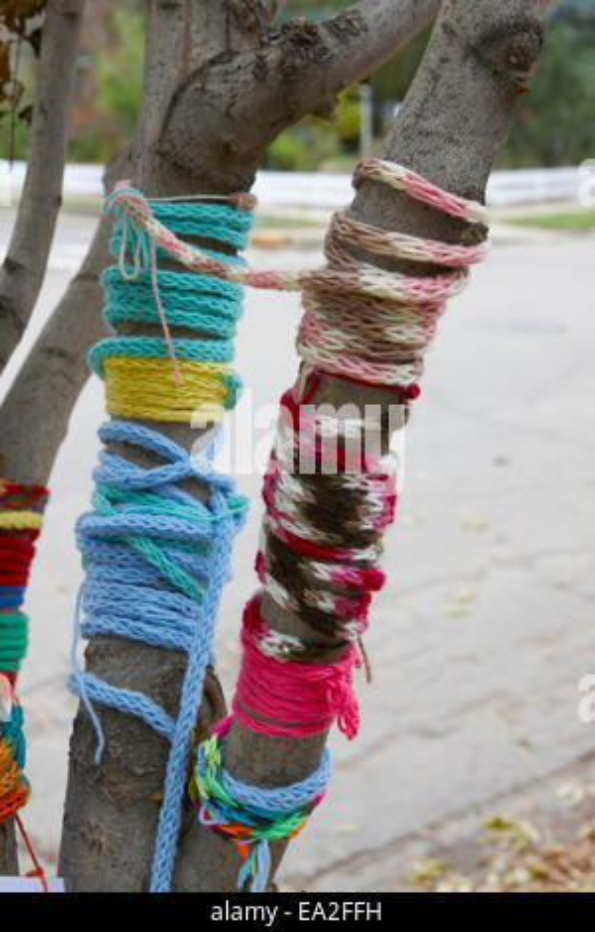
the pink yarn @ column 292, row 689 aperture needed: 0.10 m
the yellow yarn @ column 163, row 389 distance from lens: 1.49 m
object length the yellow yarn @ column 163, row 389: 0.10 m
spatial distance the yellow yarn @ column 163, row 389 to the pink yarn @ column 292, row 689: 0.28 m
